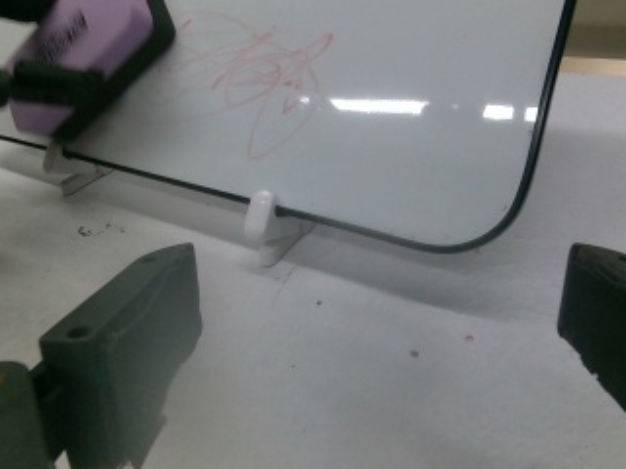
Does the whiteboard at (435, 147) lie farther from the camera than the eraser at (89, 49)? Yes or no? no
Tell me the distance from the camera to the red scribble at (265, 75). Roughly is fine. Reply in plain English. Around 20 cm.
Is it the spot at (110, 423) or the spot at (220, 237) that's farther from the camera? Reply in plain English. The spot at (220, 237) sits farther back.
